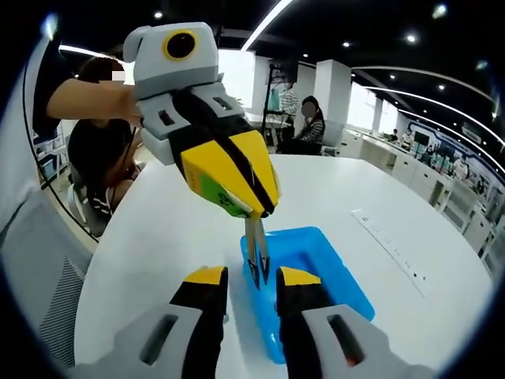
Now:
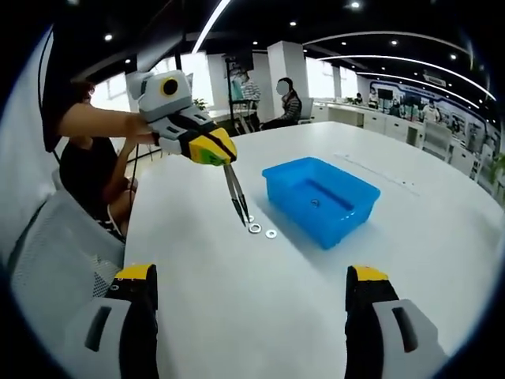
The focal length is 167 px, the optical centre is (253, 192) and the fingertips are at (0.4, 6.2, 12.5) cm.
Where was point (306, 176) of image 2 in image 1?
[302, 248]
